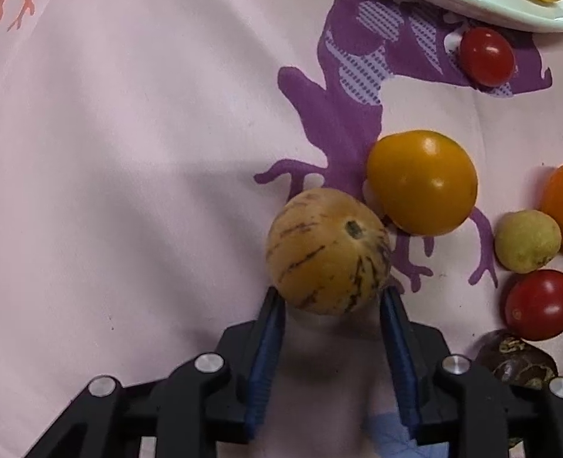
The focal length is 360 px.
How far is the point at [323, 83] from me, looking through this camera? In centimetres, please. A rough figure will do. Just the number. 15
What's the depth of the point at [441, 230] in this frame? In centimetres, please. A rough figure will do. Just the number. 12
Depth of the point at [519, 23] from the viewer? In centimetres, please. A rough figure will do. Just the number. 13
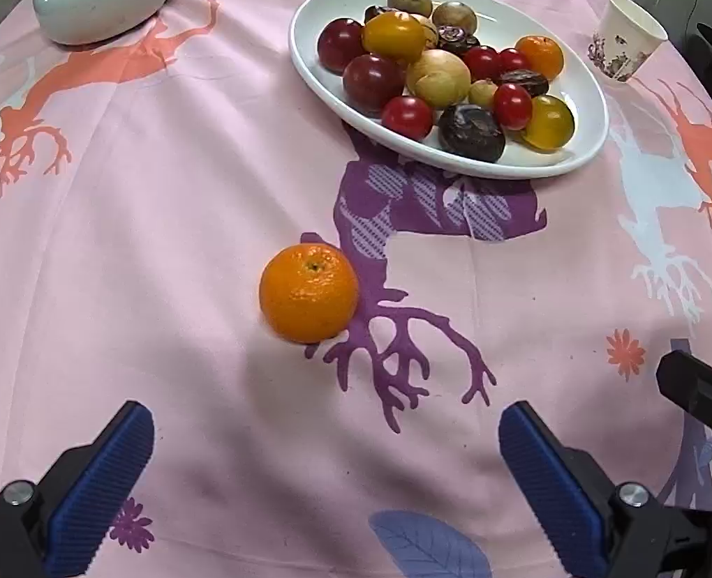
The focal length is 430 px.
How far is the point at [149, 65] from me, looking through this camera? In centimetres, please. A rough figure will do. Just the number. 28
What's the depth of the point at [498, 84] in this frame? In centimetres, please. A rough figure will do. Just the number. 27
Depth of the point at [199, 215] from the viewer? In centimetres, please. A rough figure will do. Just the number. 23
